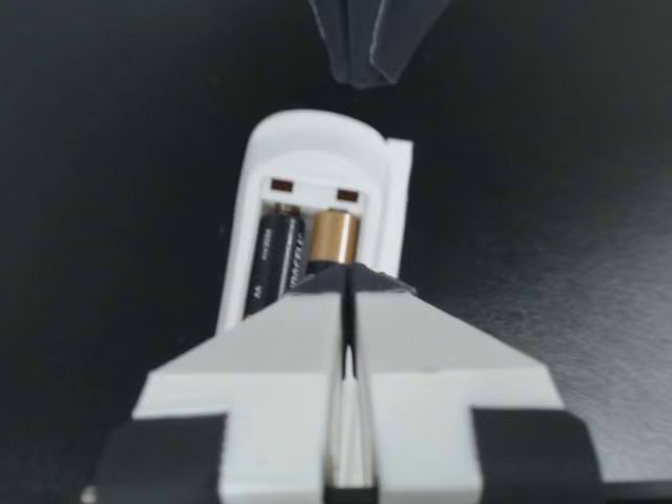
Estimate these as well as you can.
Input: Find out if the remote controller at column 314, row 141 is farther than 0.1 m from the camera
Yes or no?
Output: Yes.
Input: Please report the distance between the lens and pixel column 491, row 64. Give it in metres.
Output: Estimated at 0.267 m.
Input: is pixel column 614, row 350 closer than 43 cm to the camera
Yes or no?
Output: Yes.
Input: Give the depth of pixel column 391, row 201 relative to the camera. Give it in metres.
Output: Depth: 0.244 m.
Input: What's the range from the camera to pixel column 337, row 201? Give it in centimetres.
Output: Pixel column 337, row 201 sits about 23.4 cm away.
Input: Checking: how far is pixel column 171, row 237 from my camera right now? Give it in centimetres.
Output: Close to 24.7 cm.
